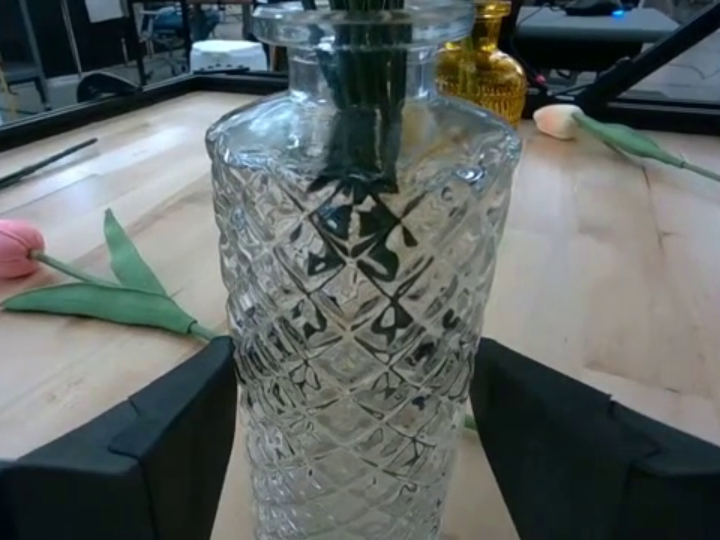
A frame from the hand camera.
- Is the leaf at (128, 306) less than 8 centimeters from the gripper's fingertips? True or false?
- false
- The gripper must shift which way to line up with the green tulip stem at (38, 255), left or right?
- left
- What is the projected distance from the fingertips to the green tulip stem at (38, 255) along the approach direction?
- 15.2 centimeters
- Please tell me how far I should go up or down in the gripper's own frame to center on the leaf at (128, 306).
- down: 3.6 centimeters
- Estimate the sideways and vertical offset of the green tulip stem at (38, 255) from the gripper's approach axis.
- left: 15.8 centimeters; down: 2.4 centimeters
